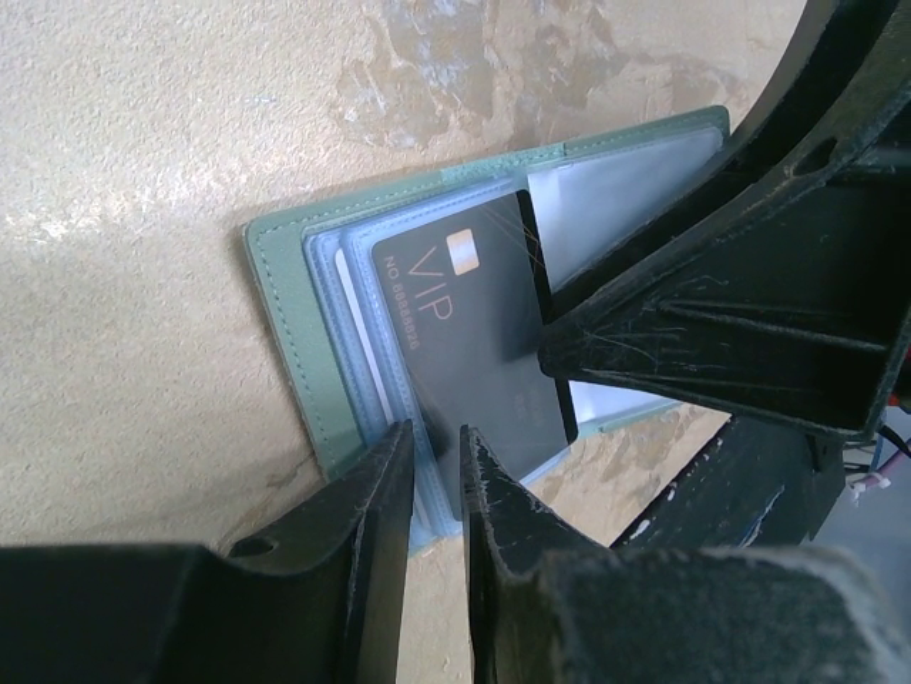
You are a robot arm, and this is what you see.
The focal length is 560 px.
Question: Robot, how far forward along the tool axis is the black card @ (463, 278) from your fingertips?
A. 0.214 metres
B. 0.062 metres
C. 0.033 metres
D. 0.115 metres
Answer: C

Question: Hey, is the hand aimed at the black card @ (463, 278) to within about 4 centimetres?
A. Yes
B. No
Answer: A

